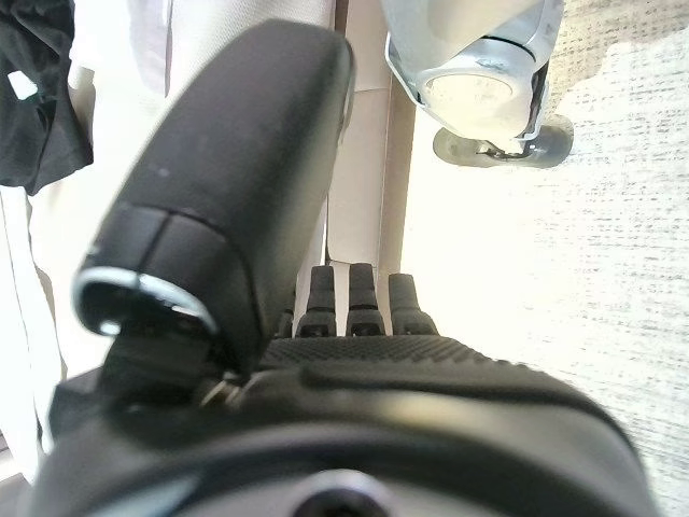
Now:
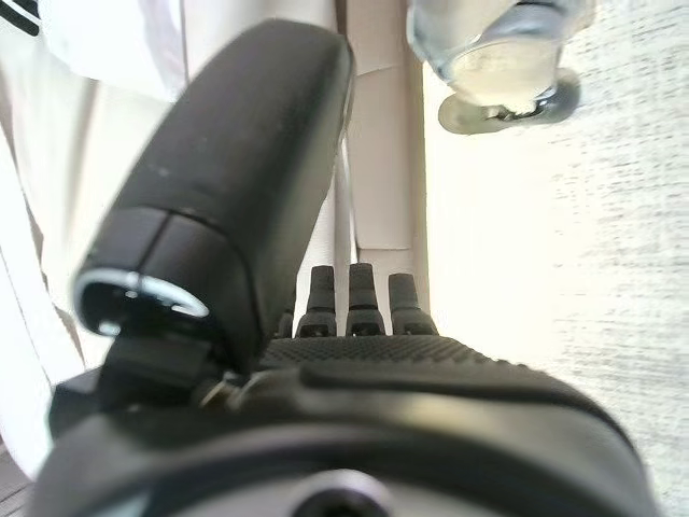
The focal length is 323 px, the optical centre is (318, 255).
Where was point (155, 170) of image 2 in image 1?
on the gripper
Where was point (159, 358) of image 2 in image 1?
on the gripper
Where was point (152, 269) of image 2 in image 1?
on the gripper
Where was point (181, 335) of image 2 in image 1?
on the gripper
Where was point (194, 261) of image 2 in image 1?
on the gripper
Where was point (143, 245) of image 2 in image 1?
on the gripper
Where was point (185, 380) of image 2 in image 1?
on the gripper
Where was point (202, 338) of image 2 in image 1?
on the gripper
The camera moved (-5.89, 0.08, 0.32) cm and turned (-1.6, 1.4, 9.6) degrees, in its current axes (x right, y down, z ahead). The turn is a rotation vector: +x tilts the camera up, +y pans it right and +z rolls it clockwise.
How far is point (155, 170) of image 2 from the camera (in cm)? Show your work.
Match in image 1: it moves with the camera, so can't triangulate
Estimated depth: about 5.8 cm
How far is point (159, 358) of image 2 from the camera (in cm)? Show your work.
Match in image 1: it moves with the camera, so can't triangulate
Estimated depth: about 5.4 cm
